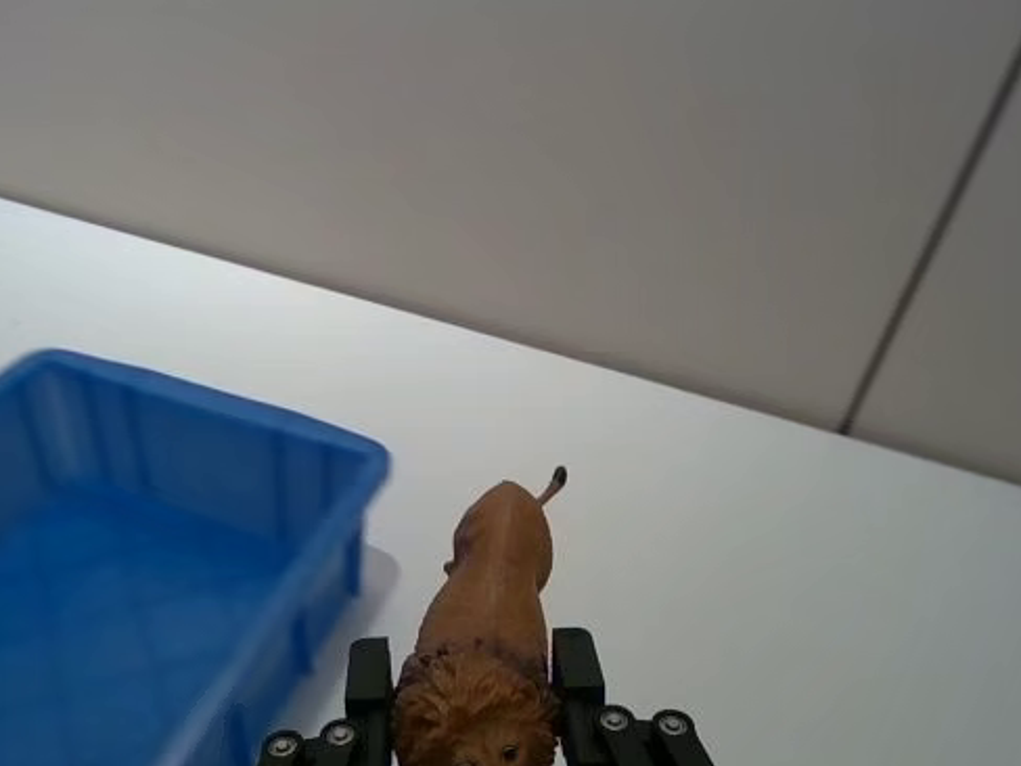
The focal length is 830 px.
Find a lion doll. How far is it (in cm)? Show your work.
Position in the image: (490, 580)
Opposite edges: (412, 650), (546, 655)
Apparent span = √((546 − 412)² + (655 − 650)²) = 134 px
Physical span ≈ 2.6 cm
Depth = focal length × physical span ÷ apparent span = 830 × 2.6 ÷ 134 = 16.1 cm
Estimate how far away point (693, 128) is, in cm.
45.4
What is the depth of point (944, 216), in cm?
43.0
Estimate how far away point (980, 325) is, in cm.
45.2
